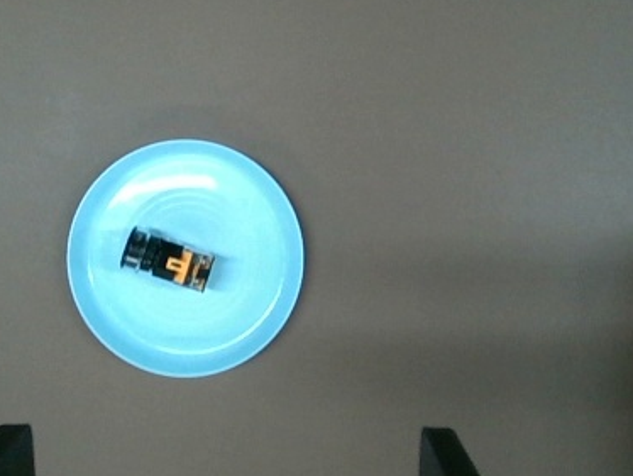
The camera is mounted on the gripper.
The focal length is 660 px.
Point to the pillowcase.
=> I can't see the pillowcase here.
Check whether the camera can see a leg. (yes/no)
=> No
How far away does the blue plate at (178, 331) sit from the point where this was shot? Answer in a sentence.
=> Along the camera's viewing axis, the blue plate at (178, 331) is 523 mm out.
